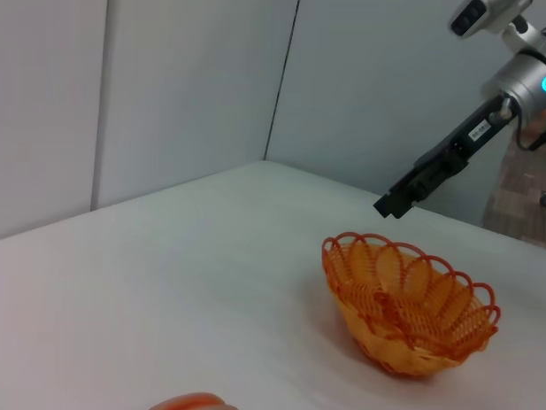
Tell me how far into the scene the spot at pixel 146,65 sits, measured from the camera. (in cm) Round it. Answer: 55 cm.
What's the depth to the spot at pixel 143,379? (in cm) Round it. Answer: 33 cm.
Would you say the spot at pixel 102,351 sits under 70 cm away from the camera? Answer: Yes.
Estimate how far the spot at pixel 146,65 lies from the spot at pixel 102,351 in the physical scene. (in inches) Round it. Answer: 12 in.
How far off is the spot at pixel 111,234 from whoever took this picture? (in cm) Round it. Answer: 51 cm.
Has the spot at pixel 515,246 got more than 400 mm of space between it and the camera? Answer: Yes.
